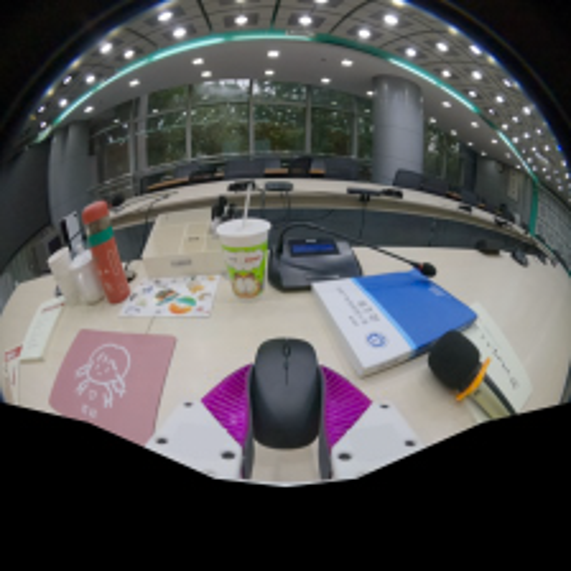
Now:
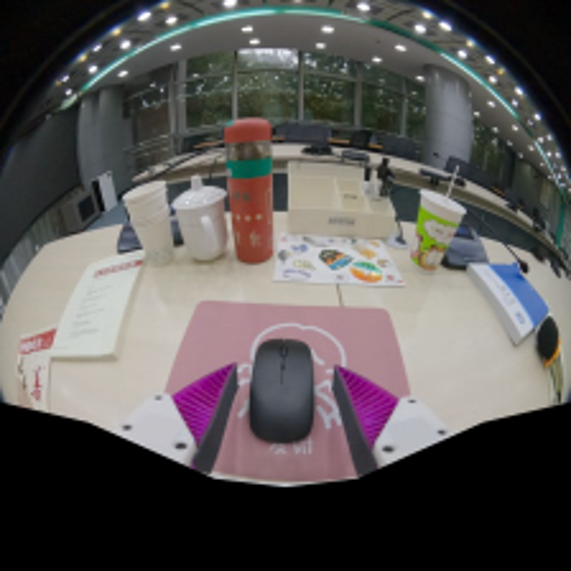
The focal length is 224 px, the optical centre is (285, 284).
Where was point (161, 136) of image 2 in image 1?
[126, 174]
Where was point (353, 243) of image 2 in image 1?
[191, 280]
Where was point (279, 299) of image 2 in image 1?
[114, 328]
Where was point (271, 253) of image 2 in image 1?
[126, 295]
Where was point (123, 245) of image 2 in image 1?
[59, 290]
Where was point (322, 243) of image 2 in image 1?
[165, 284]
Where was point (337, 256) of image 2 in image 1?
[169, 294]
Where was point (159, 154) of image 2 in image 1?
[124, 192]
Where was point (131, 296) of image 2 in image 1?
[55, 326]
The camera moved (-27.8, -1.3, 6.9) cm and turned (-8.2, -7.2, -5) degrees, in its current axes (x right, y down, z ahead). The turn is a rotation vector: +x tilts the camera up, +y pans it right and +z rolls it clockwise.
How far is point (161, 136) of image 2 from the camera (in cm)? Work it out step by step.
In image 1: (126, 174)
Lens distortion: too large to triangulate
Estimated depth ≈ 343.3 cm
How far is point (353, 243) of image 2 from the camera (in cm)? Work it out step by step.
In image 1: (191, 280)
Lens distortion: too large to triangulate
Estimated depth ≈ 41.5 cm
